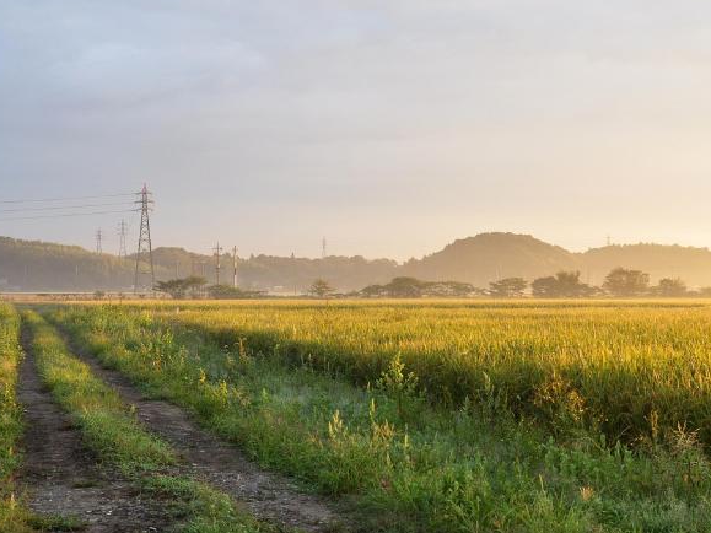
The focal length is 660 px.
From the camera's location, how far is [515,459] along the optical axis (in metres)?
8.80

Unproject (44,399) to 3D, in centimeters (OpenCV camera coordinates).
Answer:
(-649, 281, 1452)

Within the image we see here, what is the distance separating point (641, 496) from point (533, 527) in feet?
6.91

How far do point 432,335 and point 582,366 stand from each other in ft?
28.9

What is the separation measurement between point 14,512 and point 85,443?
3.45 meters

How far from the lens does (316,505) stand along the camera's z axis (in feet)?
24.8

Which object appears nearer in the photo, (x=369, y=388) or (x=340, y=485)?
(x=340, y=485)

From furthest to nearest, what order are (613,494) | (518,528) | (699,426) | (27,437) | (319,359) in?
(319,359) → (27,437) → (699,426) → (613,494) → (518,528)

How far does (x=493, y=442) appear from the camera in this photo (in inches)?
383

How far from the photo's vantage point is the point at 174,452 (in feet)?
32.4

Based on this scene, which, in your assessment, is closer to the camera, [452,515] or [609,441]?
[452,515]

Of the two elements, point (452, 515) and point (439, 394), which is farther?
point (439, 394)

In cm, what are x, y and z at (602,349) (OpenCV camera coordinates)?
(524, 177, 1366)

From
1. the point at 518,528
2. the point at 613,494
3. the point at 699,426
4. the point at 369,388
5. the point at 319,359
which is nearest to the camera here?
the point at 518,528

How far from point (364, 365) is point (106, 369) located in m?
8.65

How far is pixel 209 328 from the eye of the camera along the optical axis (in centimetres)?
2977

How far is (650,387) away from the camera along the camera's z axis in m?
9.67

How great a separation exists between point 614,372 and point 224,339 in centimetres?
1911

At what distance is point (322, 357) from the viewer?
18.4 metres

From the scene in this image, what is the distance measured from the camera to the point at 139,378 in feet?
57.7

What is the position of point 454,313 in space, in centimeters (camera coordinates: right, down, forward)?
(605, 288, 3969)

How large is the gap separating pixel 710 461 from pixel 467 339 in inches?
387

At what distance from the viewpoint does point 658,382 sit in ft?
31.5
